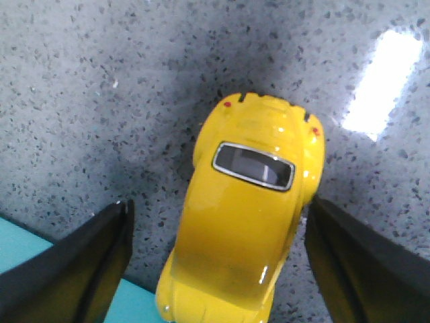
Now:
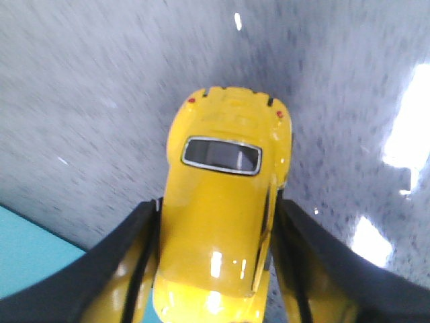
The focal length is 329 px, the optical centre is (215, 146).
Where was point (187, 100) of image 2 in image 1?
moved
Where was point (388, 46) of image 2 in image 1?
out of view
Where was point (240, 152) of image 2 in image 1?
moved
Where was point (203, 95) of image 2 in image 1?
moved
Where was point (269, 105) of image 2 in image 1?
moved
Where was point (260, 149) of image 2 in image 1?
moved
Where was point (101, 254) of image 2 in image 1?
on the gripper
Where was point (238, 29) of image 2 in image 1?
out of view
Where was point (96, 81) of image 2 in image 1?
out of view
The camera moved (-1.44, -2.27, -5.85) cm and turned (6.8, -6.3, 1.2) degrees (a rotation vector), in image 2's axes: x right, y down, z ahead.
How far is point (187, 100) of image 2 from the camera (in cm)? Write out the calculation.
Same point in image 1: it moved, so can't triangulate
Depth by eye ≈ 12.9 cm
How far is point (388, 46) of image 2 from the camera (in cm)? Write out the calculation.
Same point in image 1: out of view, so can't triangulate
Depth by eye ≈ 16.4 cm
